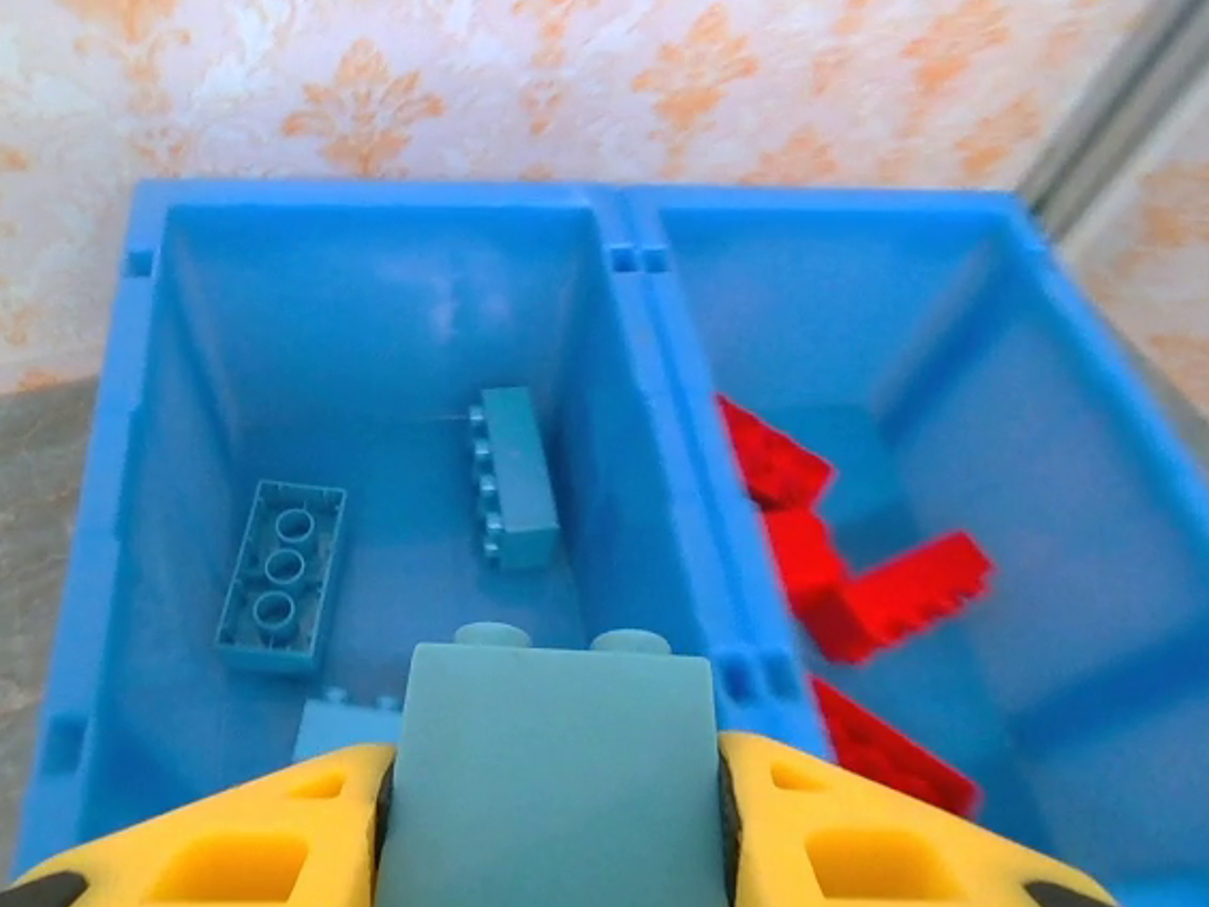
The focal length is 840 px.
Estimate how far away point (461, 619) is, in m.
0.30
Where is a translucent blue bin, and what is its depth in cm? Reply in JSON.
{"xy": [687, 495], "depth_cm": 21.4}
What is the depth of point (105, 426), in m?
0.20
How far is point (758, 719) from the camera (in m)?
0.18
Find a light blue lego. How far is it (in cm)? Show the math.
Location: (548, 805)
Opposite edges: (390, 815), (720, 815)
Apparent size = 720 - 390 = 330 px
Real size ≈ 2.9 cm
Depth = focal length · real size / apparent size = 840 · 2.9 / 330 = 7.4 cm
